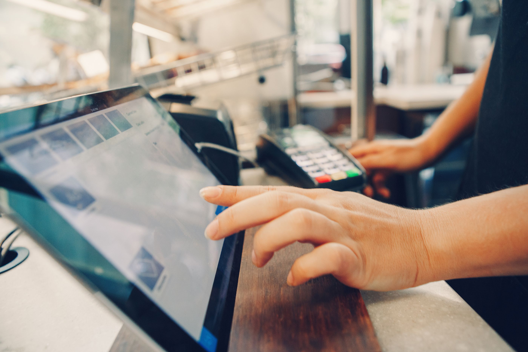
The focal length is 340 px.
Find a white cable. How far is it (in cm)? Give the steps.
Position in the image: (224, 150)
Endpoints: (195, 143), (258, 164)
Size in the image = sqrt((258 - 195)**2 + (164 - 143)**2) = 66 px
Real size ~ 7.6 cm
Depth = focal length * real size / size in the image = 340 * 7.6 / 66 = 39.2 cm
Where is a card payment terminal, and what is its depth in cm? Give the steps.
Position in the image: (309, 159)
Endpoints: (257, 141), (365, 179)
Size in the image = sqrt((365 - 257)**2 + (179 - 141)**2) = 114 px
Real size ~ 14.4 cm
Depth = focal length * real size / size in the image = 340 * 14.4 / 114 = 42.9 cm
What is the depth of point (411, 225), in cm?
28.0
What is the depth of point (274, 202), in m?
0.26
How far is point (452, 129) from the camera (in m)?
0.54
